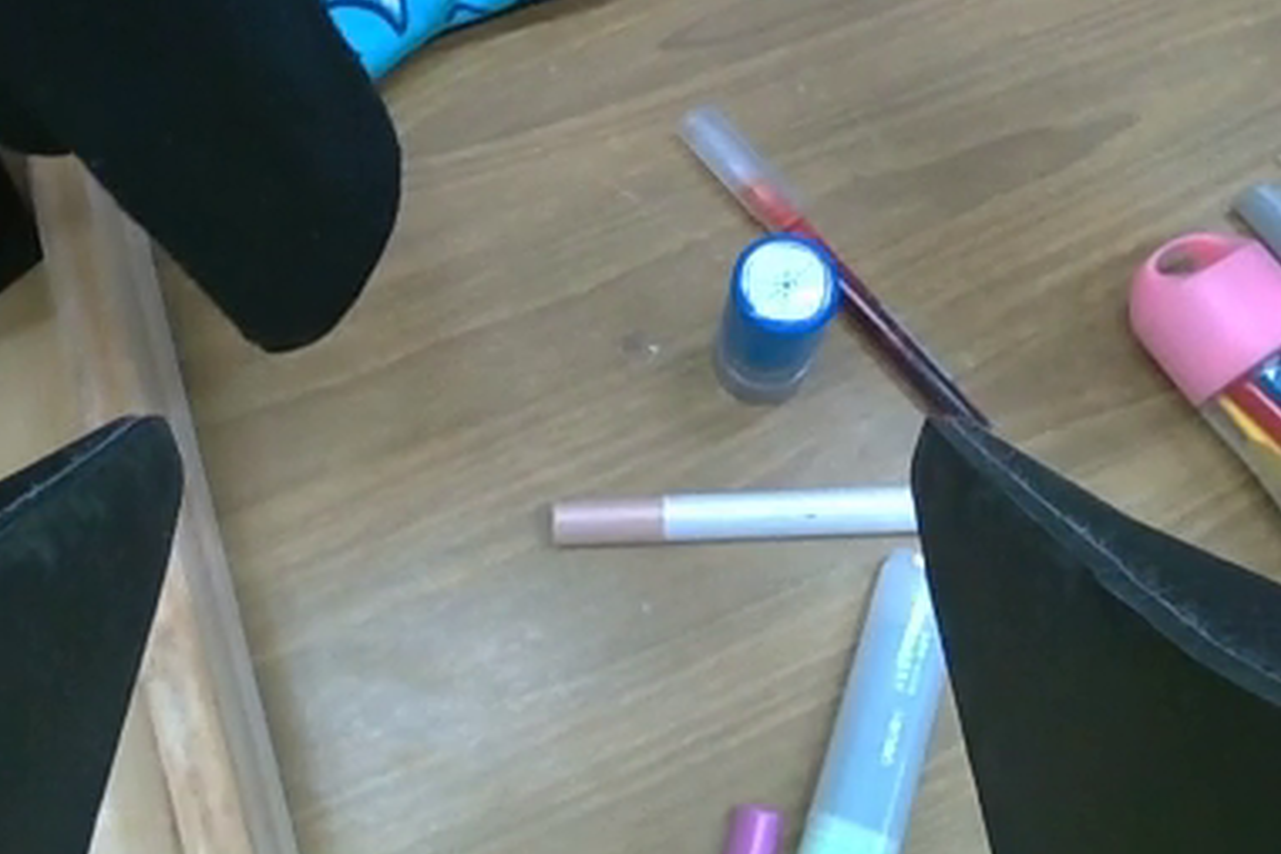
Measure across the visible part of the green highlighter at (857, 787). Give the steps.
True size: about 2.3 cm
Edge pixels: (820, 777), (911, 802)
Size in the image = sqrt((911 - 820)^2 + (802 - 777)^2) = 94 px
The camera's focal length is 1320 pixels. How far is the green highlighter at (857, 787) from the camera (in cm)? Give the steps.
Distance = focal length * true size / size in the image = 1320 * 2.3 / 94 = 32.3 cm
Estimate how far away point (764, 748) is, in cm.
34.8
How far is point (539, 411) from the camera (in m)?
0.383
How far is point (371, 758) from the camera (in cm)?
34.8
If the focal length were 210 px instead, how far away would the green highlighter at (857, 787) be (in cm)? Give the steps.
Distance = focal length * true size / size in the image = 210 * 2.3 / 94 = 5.1 cm
